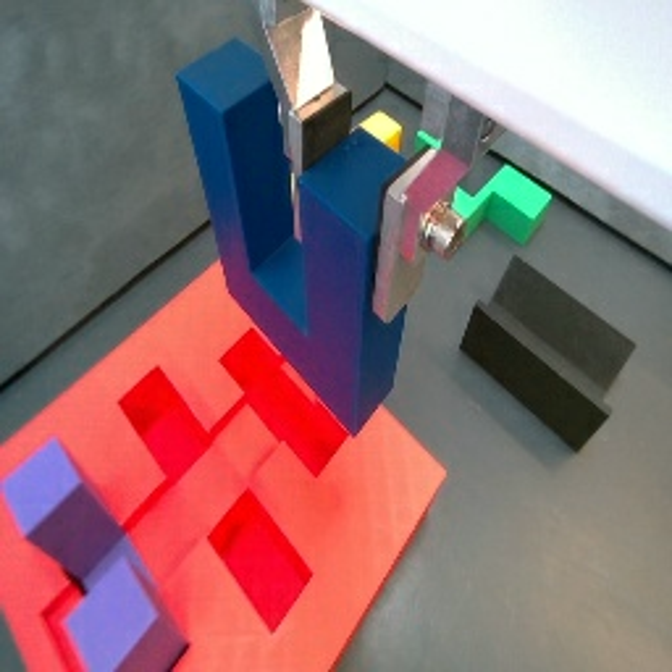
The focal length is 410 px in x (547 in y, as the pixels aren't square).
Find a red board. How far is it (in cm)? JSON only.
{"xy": [266, 578], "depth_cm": 28.3}
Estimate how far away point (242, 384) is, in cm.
33.1
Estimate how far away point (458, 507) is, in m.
0.320
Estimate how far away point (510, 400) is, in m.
0.366
